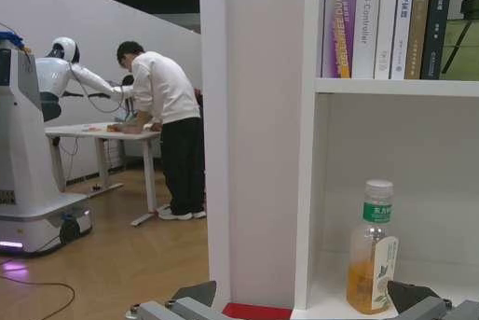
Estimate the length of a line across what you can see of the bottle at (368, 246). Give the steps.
Real size ≈ 6.8 cm
Edges: (350, 245), (397, 249)
Apparent size = √((397 − 350)² + (249 − 245)²) = 47 px
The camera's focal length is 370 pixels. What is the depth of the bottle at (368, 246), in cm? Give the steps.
Distance from the camera = focal length × real size ÷ apparent size = 370 × 6.8 ÷ 47 = 53.5 cm
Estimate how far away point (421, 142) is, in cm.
69.5
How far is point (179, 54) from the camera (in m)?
5.90
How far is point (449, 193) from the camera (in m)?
0.71
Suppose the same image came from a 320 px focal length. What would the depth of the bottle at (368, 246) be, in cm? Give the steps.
Distance from the camera = focal length × real size ÷ apparent size = 320 × 6.8 ÷ 47 = 46.3 cm
